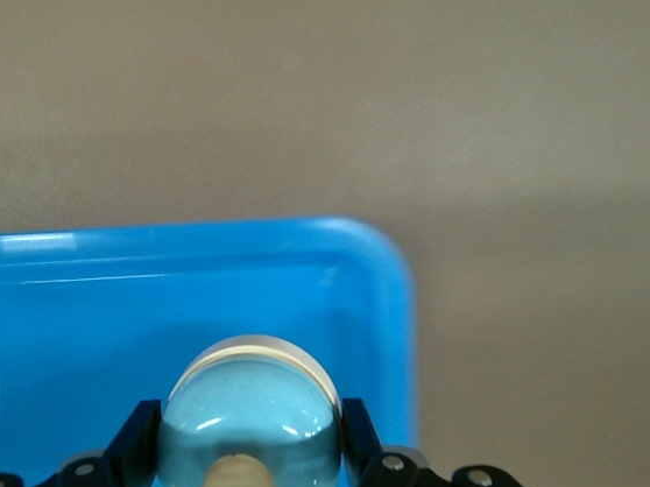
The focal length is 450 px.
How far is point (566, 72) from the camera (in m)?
0.21
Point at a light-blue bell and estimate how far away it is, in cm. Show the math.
Location: (249, 446)
Edges: (159, 433), (339, 433)
Size in pixels = 339 - 159 = 180 px
Physical size ≈ 5.5 cm
Depth = focal length × physical size / size in pixels = 450 × 5.5 / 180 = 13.8 cm
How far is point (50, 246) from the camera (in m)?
0.18
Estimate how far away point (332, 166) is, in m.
0.21
